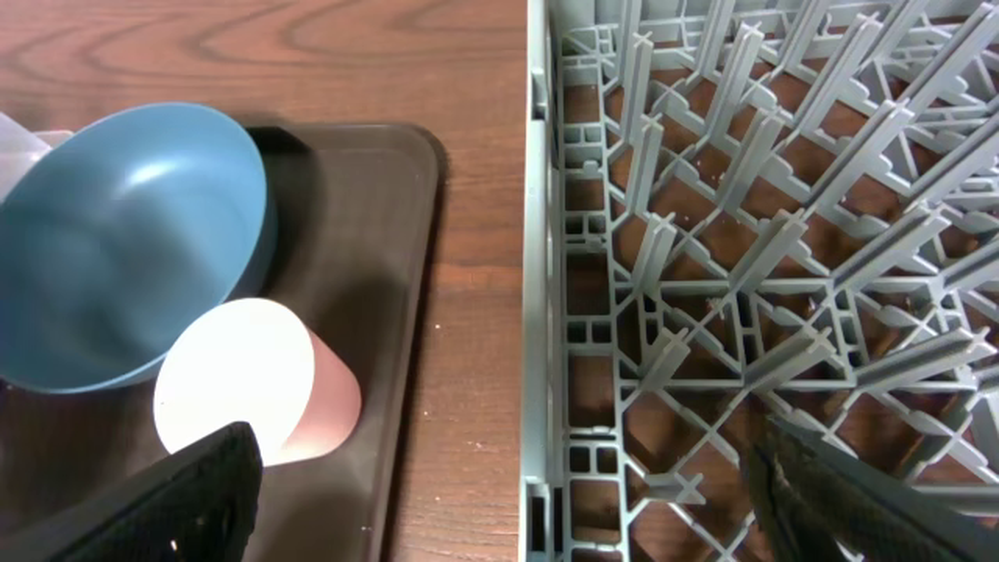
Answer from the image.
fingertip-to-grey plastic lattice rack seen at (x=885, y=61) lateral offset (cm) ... 25.0 to the right
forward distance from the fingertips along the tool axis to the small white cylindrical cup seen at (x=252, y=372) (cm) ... 11.4
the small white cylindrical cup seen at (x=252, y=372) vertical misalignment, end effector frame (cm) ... 6.0 down
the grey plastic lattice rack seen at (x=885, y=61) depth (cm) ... 32.4
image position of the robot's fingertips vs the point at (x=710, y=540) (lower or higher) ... higher
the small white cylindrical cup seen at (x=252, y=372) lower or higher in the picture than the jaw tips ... higher
